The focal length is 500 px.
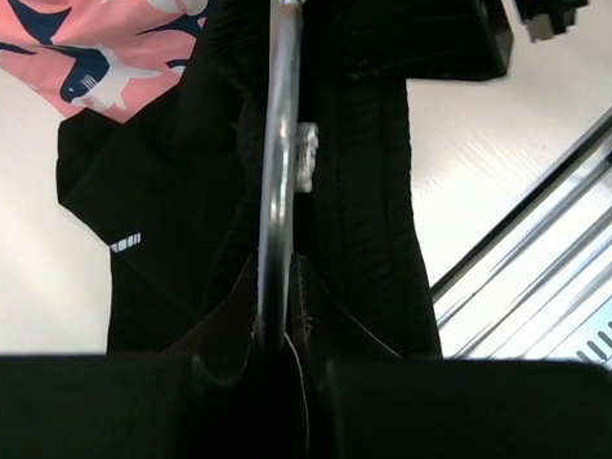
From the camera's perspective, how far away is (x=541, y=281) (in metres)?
0.41

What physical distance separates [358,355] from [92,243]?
0.43m

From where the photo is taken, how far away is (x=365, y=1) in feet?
0.54

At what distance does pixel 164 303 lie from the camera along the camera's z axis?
1.461 ft

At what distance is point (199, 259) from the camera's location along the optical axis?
0.44 metres

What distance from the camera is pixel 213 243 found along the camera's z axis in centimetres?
43.6

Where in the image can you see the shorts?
[380,187]

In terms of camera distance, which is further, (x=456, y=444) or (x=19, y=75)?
(x=19, y=75)

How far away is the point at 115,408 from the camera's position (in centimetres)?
3.2

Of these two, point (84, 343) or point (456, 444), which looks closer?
point (456, 444)

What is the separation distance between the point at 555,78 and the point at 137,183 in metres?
0.36

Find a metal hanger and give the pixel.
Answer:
[280,148]

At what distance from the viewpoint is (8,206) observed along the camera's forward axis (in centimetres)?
46.9

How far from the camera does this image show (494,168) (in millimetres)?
416

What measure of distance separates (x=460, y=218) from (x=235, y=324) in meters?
0.36

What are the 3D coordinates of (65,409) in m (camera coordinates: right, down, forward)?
(-0.015, 0.011, 0.032)

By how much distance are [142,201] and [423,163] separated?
244 mm

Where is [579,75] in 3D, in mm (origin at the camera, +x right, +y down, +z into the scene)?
(224, -126, 408)

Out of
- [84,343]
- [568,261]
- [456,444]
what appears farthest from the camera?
[84,343]
